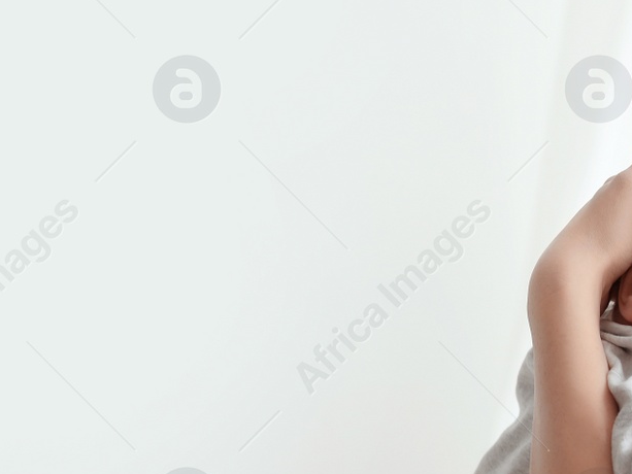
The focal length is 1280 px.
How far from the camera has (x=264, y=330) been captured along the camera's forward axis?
285 centimetres

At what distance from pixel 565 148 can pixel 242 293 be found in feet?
2.92

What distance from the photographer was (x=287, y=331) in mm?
2848

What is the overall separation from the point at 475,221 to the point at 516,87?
1.01 ft

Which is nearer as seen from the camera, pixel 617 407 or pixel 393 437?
pixel 617 407

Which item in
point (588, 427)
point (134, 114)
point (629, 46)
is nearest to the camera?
point (588, 427)

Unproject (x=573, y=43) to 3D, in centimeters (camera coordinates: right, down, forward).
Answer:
(44, -33, 220)

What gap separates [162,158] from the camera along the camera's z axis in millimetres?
2794

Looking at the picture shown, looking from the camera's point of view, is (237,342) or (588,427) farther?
(237,342)

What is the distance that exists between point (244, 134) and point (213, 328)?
0.43 m

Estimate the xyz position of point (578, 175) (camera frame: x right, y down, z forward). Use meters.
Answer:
(0.45, -0.10, 2.17)

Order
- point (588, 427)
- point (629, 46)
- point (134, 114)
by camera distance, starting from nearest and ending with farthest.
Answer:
point (588, 427)
point (629, 46)
point (134, 114)

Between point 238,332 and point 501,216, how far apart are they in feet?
2.10

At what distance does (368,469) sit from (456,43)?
978 mm

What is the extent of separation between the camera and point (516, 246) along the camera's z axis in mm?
2867

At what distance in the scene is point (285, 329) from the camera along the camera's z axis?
2849 millimetres

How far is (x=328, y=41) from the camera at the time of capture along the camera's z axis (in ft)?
9.19

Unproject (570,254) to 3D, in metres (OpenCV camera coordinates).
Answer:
(0.19, 0.01, 0.93)

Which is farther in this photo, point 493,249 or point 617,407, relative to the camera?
point 493,249

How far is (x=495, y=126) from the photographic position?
2827mm

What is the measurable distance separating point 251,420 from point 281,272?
1.12ft

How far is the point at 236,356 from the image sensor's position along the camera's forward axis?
2.84 meters

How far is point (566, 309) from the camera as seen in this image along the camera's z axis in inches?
35.1
